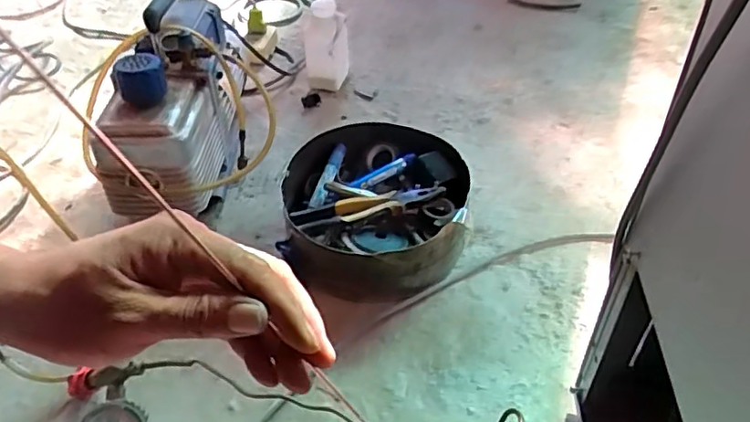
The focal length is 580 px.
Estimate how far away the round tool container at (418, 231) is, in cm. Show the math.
Edges: (283, 211), (468, 211)
Physical size ≈ 24.4 cm
Size in the image = 468 − 283 = 185 px
Depth = focal length × physical size ÷ size in the image = 580 × 24.4 ÷ 185 = 76.5 cm
